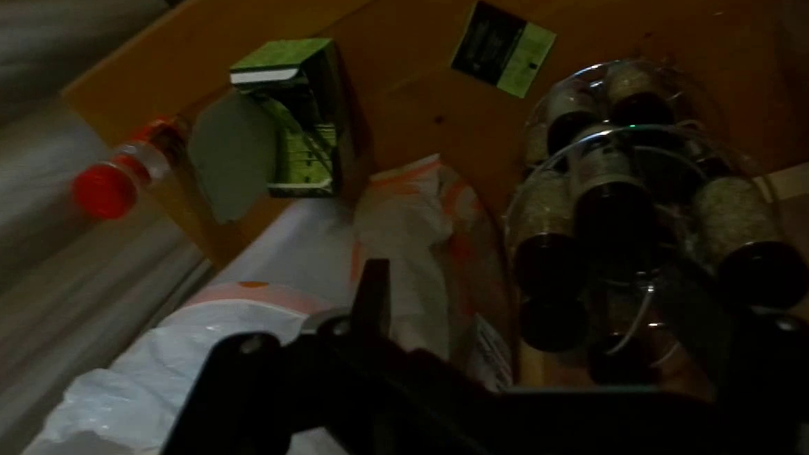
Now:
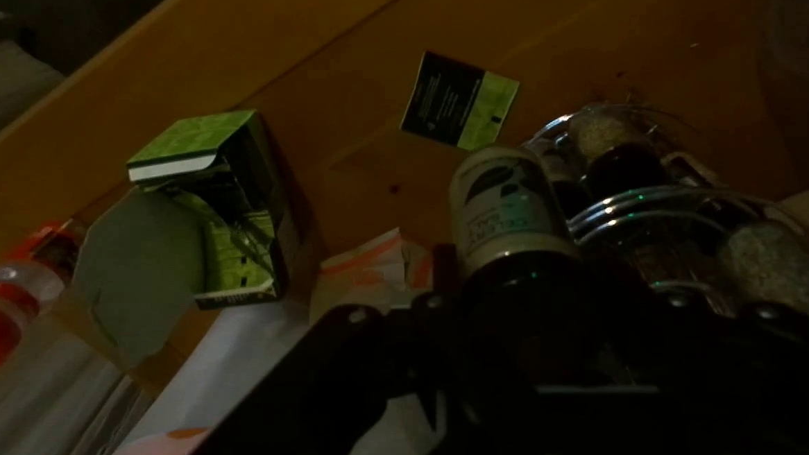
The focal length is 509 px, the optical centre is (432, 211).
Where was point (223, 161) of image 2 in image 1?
[303, 75]
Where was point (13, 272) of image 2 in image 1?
[134, 149]
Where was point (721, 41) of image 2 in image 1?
[743, 13]
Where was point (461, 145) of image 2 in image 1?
[500, 86]
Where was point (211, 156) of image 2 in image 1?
[294, 69]
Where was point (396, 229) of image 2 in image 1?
[436, 155]
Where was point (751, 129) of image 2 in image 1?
[765, 98]
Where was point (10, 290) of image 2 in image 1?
[132, 161]
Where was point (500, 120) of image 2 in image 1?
[536, 67]
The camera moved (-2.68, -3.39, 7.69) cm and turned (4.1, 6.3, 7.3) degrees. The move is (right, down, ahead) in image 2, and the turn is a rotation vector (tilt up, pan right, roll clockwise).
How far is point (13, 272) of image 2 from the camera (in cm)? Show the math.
Same point in image 1: (134, 149)
Lens distortion: small
Without the rotation = (134, 149) rotated by (-4.1, -6.3, -7.3) degrees = (51, 227)
Shift in y = 227 - 272 = -45 px
Pixels from centre = 227 - 211 = 16 px
Depth = (focal length · move down - pixels from centre · move ahead) / shift = (509 · (-3.39) - 16 · 7.69) / (-45) = (-1725.51 - 123.04) / (-45) = -1848.55 / (-45) = 41.1 cm
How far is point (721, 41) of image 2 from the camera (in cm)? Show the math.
Same point in image 1: (743, 13)
Lens distortion: small
Without the rotation = (743, 13) rotated by (-4.1, -6.3, -7.3) degrees = (641, 32)
Shift in x = 641 - 721 = -80 px
Pixels from centre = 641 - 432 = 209 px
Depth = (focal length · move right - pixels from centre · move ahead) / shift = (509 · (-2.68) - 209 · 7.69) / (-80) = (-1364.12 - 1607.21) / (-80) = -2971.33 / (-80) = 37.1 cm
